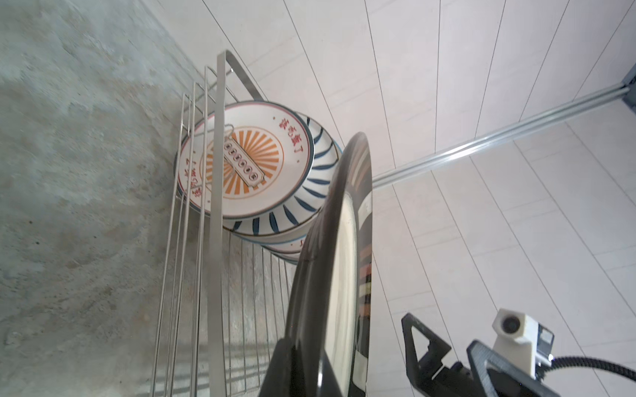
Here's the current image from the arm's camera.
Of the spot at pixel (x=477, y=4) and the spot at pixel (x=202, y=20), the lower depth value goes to the spot at pixel (x=202, y=20).
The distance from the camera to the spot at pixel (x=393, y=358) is 72.3 cm.
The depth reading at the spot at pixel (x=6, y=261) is 14.4 cm.
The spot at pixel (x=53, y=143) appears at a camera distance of 19.4 cm.
